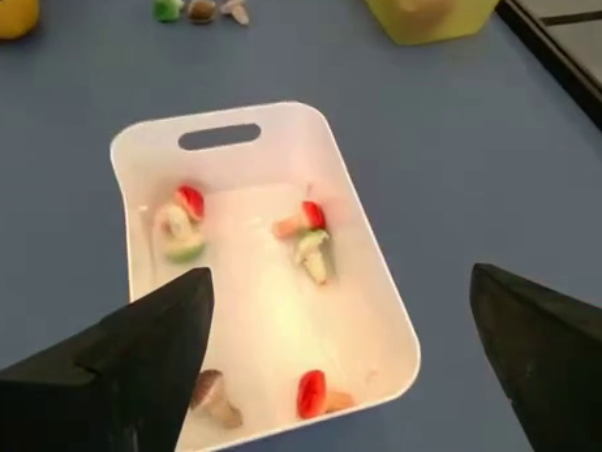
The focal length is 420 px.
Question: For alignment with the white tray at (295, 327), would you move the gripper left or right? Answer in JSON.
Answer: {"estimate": "left"}

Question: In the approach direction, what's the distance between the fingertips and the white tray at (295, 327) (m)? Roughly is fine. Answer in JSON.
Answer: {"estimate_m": 0.14}

